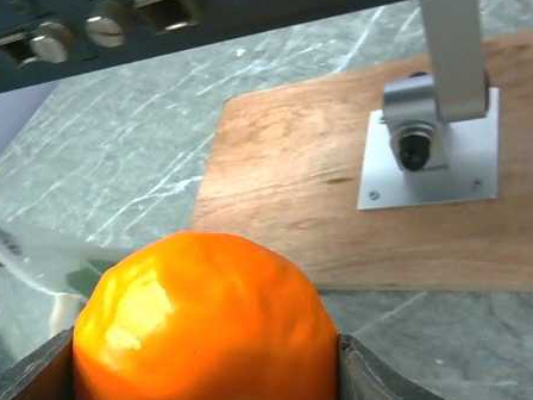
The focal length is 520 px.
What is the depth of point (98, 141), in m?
0.676
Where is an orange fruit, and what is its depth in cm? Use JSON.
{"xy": [206, 377], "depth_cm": 11.5}
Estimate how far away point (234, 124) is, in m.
0.533
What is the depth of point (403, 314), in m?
0.369
